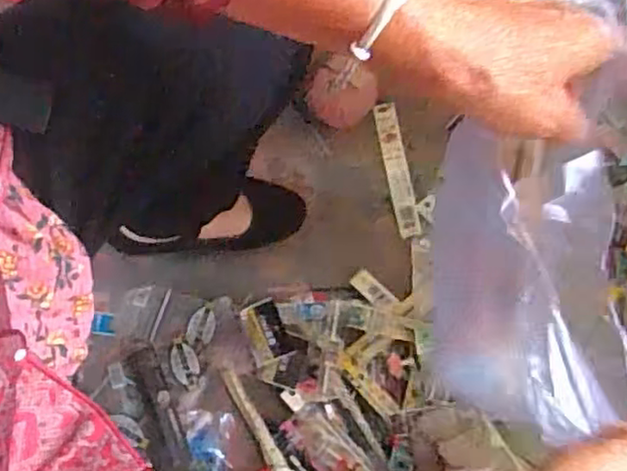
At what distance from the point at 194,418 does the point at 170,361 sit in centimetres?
6.8

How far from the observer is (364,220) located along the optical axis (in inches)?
33.71

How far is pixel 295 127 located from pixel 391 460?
0.405m

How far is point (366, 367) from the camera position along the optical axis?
74.7 cm

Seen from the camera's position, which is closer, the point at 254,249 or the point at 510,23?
the point at 510,23

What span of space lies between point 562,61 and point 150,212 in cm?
46.0

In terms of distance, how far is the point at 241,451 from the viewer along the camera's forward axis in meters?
0.709

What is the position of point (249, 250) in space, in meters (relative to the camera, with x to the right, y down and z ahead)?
(-0.078, 0.019, 0.769)

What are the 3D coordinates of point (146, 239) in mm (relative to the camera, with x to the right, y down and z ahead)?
(-181, 5, 692)

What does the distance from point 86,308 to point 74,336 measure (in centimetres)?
1.8

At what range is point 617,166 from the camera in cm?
88.1

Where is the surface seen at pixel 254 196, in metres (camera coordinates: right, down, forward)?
(-0.072, -0.044, 0.773)

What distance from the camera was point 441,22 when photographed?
0.287m

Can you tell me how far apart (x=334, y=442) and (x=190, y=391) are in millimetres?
167

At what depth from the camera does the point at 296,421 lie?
0.721 metres

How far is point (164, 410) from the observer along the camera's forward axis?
693 millimetres

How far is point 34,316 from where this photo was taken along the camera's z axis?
351 millimetres

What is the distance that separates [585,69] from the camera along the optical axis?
31.9 cm

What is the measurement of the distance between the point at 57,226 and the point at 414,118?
575mm
